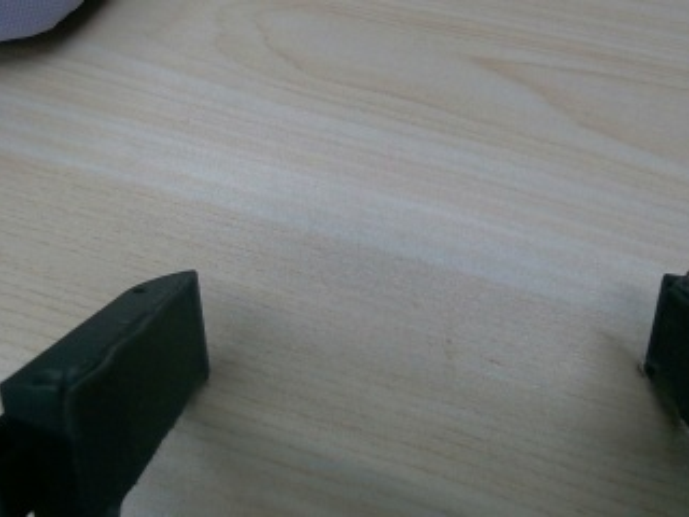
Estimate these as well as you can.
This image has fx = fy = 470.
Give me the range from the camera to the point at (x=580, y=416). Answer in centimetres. 9.1cm.
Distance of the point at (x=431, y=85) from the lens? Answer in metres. 0.134m.
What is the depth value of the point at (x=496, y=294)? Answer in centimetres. 10.4cm.
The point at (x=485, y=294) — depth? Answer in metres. 0.105m.
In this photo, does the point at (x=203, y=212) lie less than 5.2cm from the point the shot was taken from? No.
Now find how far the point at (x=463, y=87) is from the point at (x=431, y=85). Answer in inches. 0.4in.
